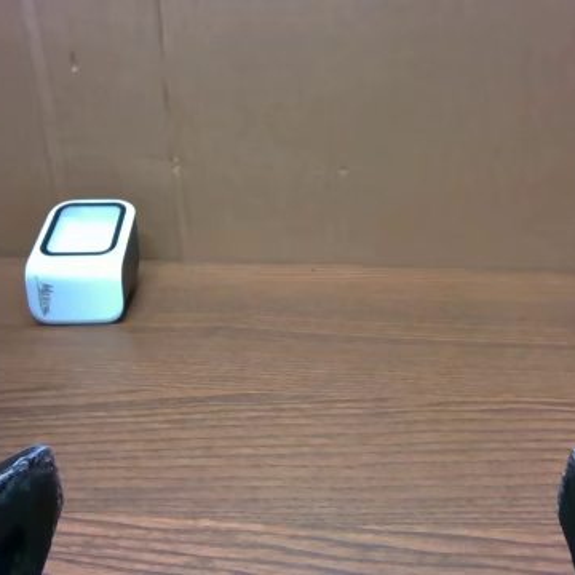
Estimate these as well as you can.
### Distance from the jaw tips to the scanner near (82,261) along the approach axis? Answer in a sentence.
The along-axis distance from the fingertips to the scanner near (82,261) works out to 0.379m.

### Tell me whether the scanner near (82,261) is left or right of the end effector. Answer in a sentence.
Relative to the end effector, the scanner near (82,261) falls on the left.

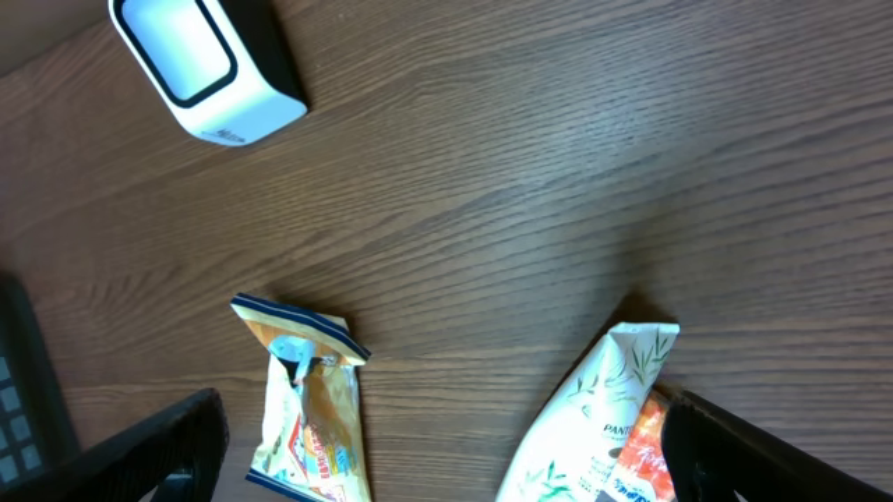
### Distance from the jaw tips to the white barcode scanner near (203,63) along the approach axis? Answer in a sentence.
The along-axis distance from the fingertips to the white barcode scanner near (203,63) works out to 0.273m.

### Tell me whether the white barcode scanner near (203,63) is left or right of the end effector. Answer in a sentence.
Relative to the end effector, the white barcode scanner near (203,63) falls on the left.

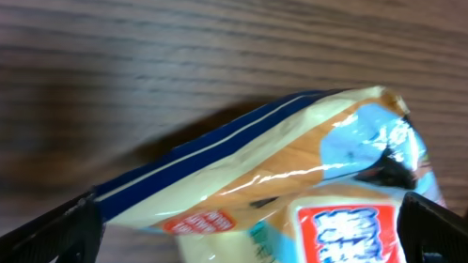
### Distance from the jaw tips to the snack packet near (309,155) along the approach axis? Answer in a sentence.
The along-axis distance from the fingertips to the snack packet near (309,155) works out to 0.025m.

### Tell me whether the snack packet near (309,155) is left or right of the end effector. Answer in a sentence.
Relative to the end effector, the snack packet near (309,155) falls on the right.

